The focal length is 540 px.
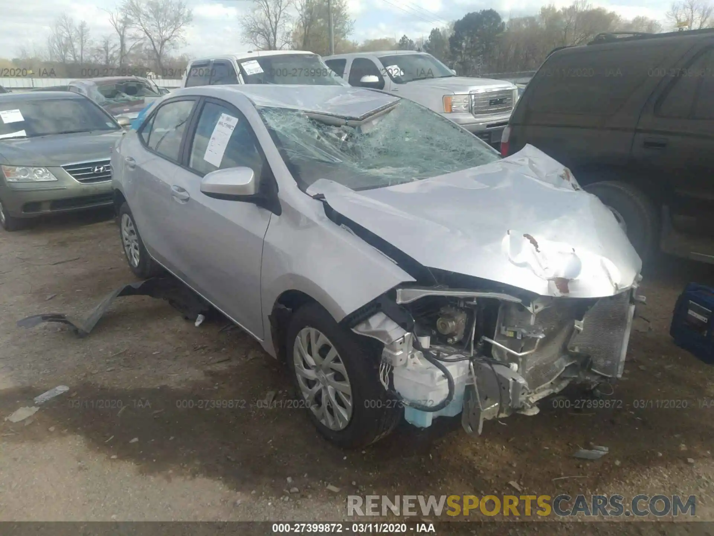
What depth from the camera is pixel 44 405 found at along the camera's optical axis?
3.30 m

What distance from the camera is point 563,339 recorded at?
2594mm

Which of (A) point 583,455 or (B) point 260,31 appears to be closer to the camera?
(A) point 583,455

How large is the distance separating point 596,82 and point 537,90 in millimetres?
585

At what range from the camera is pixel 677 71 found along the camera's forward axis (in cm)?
435

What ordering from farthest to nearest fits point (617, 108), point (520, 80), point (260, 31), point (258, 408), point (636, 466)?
point (260, 31), point (520, 80), point (617, 108), point (258, 408), point (636, 466)

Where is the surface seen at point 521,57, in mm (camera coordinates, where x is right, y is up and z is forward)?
(11135, 14287, 36375)

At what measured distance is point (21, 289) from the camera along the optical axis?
5129 mm

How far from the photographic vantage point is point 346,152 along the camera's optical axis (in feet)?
10.6

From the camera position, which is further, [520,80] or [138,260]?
[520,80]

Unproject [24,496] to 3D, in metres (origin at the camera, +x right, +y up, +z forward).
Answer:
(-1.61, -1.11, 2.59)

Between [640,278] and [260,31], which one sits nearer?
[640,278]

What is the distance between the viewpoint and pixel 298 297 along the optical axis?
281 centimetres

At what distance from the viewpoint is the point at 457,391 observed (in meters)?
2.26

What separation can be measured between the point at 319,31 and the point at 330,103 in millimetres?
45627

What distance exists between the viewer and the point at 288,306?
9.61ft

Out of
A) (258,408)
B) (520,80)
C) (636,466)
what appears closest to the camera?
(636,466)

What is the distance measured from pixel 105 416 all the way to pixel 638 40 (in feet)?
17.0

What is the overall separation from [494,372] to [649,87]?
11.4ft

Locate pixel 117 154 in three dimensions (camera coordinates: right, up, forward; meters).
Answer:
(-2.21, 1.05, 4.95)

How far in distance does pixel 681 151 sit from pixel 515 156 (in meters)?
1.59

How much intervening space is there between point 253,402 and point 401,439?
953 millimetres

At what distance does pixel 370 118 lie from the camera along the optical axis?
352 centimetres
